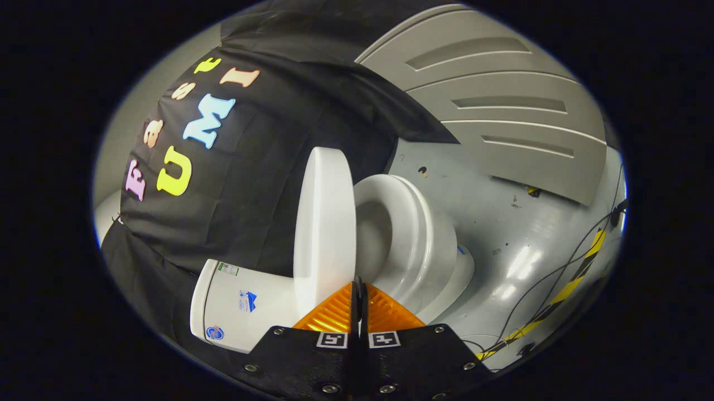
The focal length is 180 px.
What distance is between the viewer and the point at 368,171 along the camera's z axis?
3.789 feet

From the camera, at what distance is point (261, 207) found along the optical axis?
999mm

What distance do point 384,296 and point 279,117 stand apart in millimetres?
1169

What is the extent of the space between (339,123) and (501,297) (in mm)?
1259

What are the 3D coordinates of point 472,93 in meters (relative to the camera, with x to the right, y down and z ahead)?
(0.171, -0.206, 0.189)

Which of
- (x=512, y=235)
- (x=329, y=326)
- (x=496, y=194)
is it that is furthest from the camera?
(x=496, y=194)

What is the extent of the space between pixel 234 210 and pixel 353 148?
2.893 ft

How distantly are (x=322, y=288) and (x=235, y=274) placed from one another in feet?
1.470

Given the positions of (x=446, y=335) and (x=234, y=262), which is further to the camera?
(x=234, y=262)

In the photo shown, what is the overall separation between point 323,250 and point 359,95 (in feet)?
3.768

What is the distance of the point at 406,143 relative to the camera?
100.2 centimetres

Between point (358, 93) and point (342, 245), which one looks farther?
point (358, 93)

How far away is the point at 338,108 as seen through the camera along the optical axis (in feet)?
3.255

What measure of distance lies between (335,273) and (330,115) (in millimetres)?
1134

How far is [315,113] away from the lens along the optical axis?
3.137ft

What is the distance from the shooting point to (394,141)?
1.162 metres

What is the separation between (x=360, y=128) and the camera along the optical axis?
107.0 centimetres

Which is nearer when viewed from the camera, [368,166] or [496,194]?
[496,194]

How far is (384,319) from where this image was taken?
0.086 m

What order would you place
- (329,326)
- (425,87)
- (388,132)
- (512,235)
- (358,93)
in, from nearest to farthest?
(329,326) < (425,87) < (512,235) < (358,93) < (388,132)

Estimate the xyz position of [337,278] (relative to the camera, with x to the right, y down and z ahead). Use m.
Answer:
(-0.019, 0.063, 0.132)

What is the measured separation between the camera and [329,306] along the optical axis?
102mm

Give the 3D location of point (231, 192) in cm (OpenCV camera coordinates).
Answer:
(-80.6, -11.0, 91.0)
